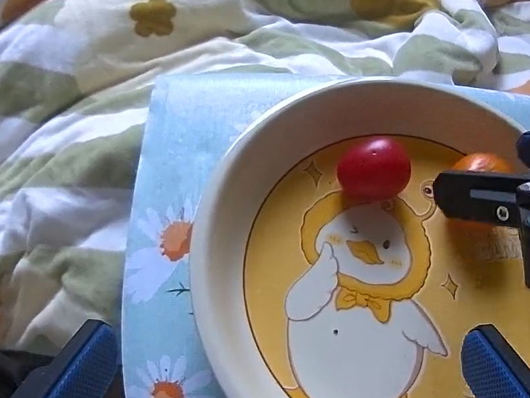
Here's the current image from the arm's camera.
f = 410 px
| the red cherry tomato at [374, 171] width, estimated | 3.6 cm. |
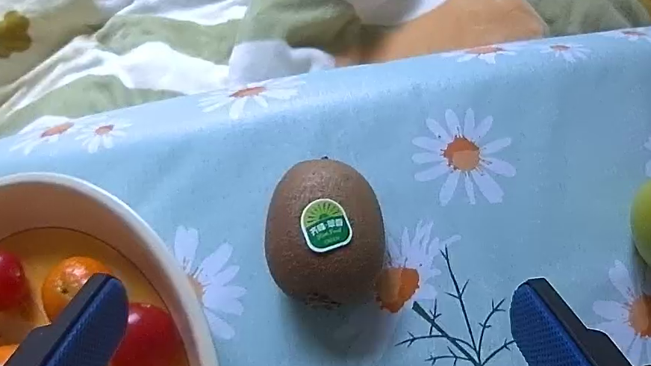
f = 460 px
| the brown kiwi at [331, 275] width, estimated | 4.8 cm. |
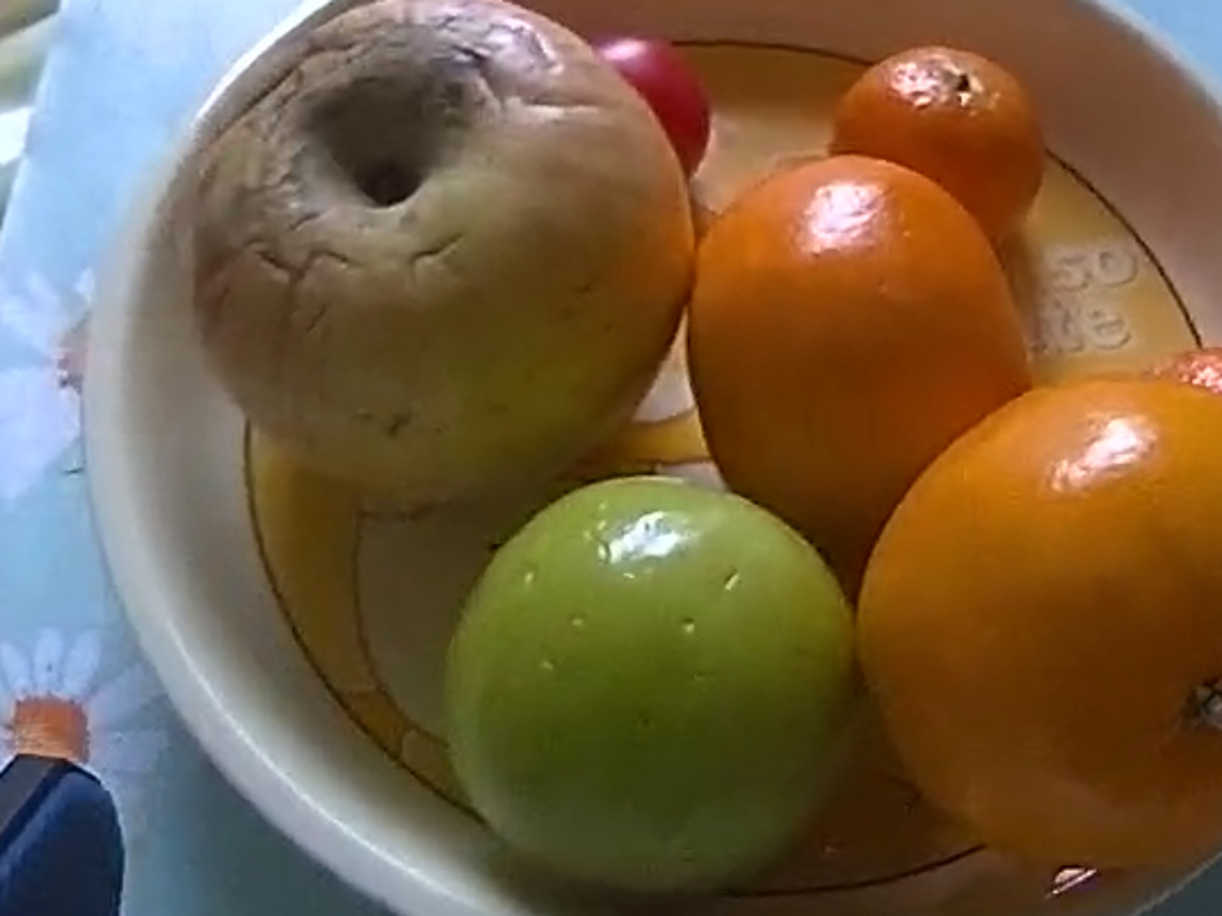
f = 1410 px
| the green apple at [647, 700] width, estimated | 4.8 cm. |
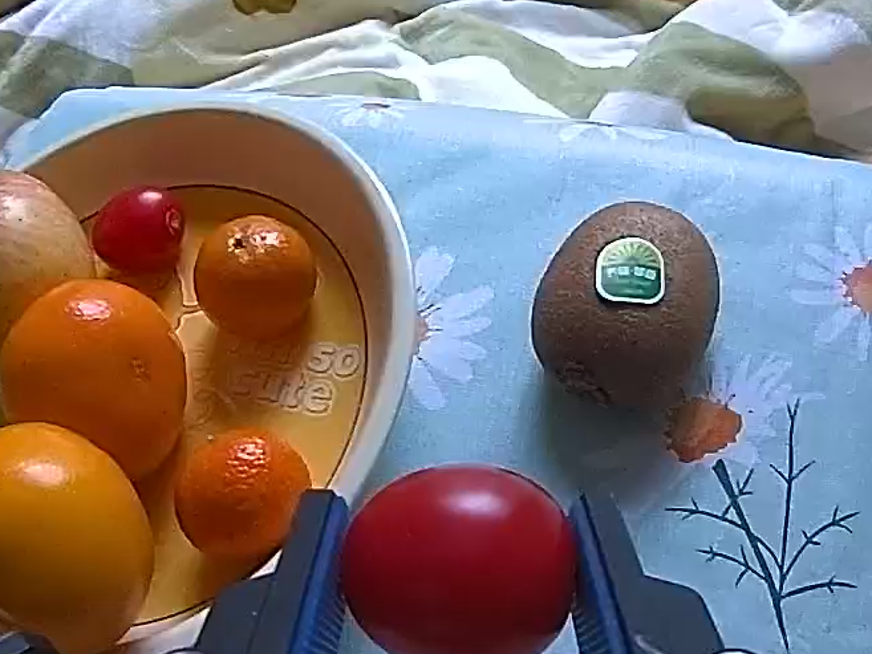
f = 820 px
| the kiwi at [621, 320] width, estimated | 4.8 cm. |
